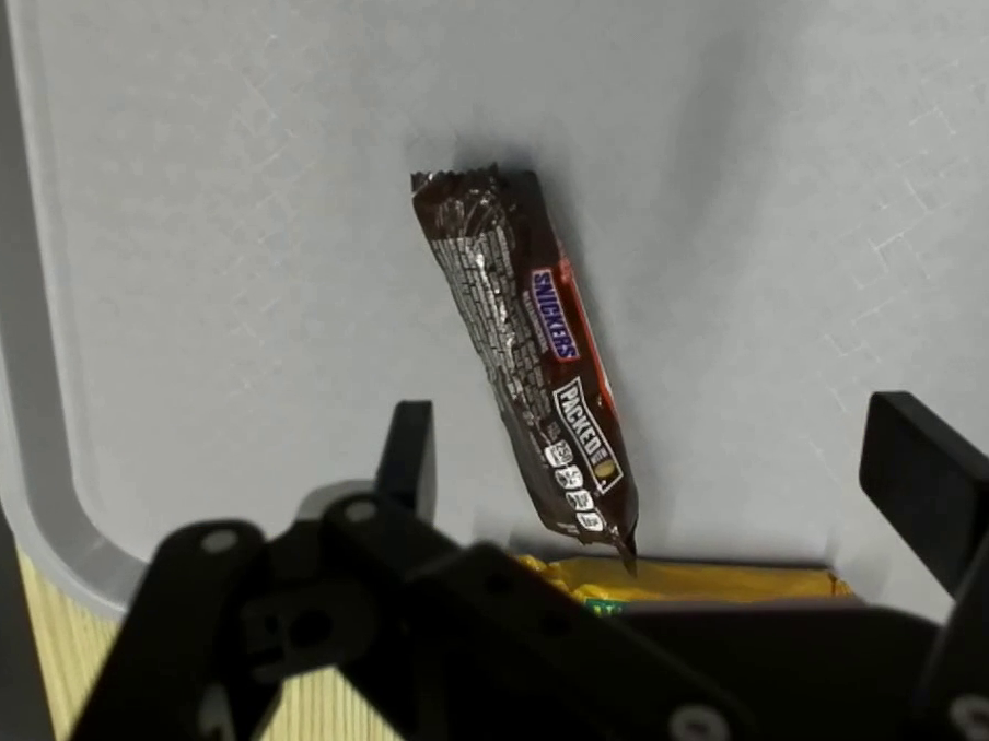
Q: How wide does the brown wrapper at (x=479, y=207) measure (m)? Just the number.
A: 0.034
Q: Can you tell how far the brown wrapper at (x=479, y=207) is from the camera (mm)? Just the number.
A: 219
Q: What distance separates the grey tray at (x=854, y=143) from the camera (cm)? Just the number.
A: 22.3
